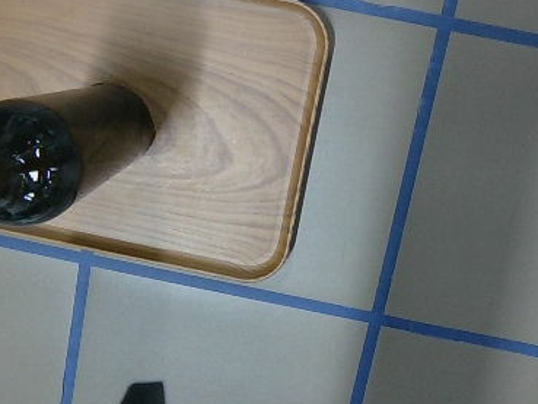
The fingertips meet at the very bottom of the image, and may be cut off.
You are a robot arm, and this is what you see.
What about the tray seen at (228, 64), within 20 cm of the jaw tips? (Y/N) N
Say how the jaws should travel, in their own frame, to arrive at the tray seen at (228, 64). 6.8 cm left, 9.1 cm up, 36.2 cm forward
